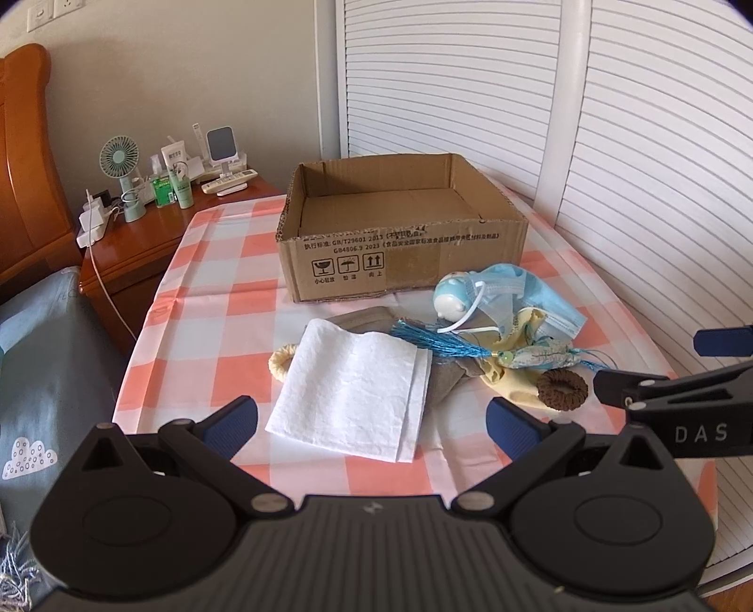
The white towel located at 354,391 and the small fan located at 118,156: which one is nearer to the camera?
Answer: the white towel
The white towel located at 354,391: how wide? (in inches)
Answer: 4.1 inches
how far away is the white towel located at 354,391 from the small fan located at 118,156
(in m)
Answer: 0.783 metres
